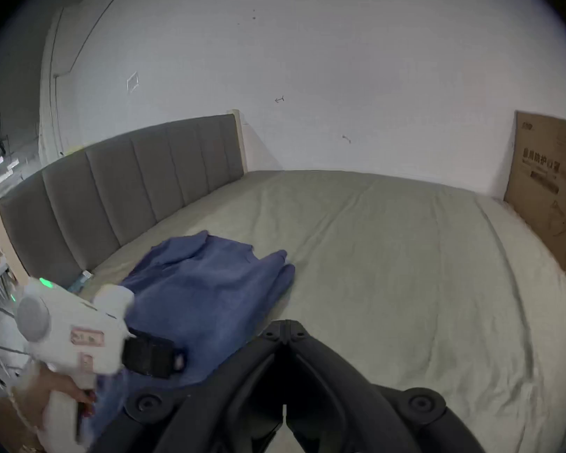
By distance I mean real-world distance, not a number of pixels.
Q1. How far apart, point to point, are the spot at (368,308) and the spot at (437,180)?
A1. around 88.1 cm

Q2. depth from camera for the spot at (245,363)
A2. around 6.6 cm

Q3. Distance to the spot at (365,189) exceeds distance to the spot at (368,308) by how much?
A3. around 43.6 cm

